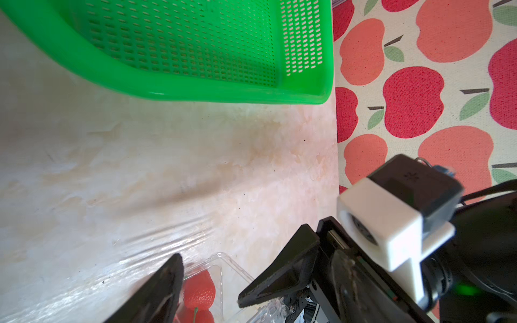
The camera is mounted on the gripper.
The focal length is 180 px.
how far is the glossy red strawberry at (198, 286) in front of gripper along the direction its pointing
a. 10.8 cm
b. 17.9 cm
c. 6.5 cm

c

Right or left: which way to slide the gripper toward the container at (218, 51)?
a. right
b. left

b

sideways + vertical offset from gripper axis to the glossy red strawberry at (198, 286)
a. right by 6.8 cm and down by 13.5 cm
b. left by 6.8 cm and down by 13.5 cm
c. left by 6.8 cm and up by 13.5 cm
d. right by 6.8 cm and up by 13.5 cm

b

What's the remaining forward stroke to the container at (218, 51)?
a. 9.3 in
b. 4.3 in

a

